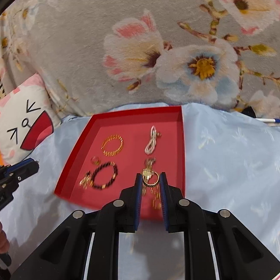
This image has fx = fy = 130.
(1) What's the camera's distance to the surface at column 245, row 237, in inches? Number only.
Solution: 1.5
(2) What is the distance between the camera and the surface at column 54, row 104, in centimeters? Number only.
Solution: 54.6
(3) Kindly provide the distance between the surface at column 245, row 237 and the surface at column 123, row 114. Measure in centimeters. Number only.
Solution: 34.1
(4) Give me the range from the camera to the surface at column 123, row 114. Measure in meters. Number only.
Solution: 0.344
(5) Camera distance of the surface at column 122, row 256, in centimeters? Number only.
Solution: 14.8
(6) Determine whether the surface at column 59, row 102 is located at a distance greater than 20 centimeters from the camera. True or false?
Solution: True.
